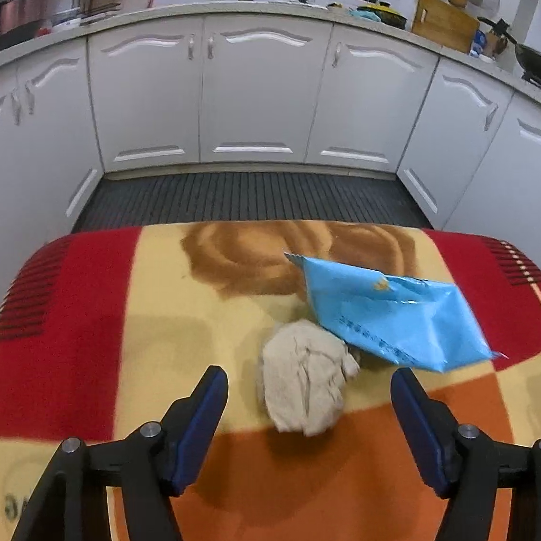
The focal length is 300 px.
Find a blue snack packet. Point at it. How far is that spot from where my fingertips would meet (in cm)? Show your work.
Where the fingertips would meet: pixel (308, 378), depth ≈ 13.1 cm
Blue snack packet: pixel (390, 314), depth ≈ 14.2 cm
Ahead = object depth - fingertip depth = 14.2 - 13.1 = 1.1 cm
Right of the fingertips ≈ 4.0 cm
Down from the fingertips ≈ -2.9 cm
Straight-line distance = sqrt(ahead^2 + right^2 + down^2) = sqrt(1.1^2 + 4.0^2 + (-2.9)^2) = 5.1 cm
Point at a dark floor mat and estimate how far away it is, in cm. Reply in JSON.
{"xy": [246, 194], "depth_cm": 109.8}
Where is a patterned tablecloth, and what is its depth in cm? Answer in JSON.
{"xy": [74, 352], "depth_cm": 14.4}
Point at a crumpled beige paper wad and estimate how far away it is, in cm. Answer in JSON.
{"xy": [306, 379], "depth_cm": 11.9}
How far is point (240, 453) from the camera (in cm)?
13.5
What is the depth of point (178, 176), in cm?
111.1
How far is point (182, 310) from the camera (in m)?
0.178
